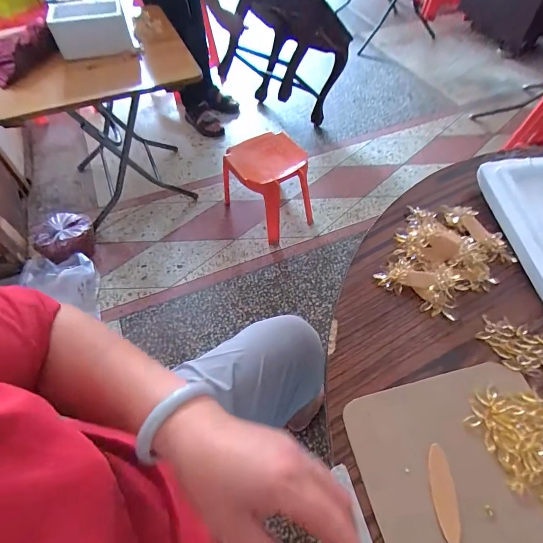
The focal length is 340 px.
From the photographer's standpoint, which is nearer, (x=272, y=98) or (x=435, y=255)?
(x=435, y=255)

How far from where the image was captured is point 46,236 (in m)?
1.311

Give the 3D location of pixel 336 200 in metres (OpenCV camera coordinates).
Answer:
(0.292, -0.317, 1.508)

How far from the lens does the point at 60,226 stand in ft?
4.298

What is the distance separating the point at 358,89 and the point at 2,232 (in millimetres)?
1910

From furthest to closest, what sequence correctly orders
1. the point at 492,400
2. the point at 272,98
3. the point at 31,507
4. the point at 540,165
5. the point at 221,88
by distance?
1. the point at 221,88
2. the point at 272,98
3. the point at 540,165
4. the point at 492,400
5. the point at 31,507

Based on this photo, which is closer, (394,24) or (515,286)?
(515,286)

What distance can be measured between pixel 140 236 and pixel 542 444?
56.72 inches

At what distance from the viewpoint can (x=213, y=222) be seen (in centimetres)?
147.7

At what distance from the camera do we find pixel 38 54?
3.446ft

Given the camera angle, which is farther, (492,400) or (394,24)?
(394,24)

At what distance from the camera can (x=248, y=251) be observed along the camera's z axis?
1376mm

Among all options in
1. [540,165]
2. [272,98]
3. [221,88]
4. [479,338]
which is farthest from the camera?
[221,88]

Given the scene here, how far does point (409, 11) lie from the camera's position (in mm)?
2108

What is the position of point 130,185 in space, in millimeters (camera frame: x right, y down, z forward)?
(-640, -387, 1530)

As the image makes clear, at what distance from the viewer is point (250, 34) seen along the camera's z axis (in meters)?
1.757

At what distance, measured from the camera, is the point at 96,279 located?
125.7 centimetres

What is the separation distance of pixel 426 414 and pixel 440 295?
0.134 metres

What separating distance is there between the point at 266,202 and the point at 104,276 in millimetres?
687

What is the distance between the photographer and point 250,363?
533 millimetres

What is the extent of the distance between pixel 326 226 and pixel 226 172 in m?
0.470

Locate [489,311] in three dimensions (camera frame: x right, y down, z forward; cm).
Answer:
(24.6, 4.6, 38.2)

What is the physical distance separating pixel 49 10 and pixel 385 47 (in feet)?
6.172
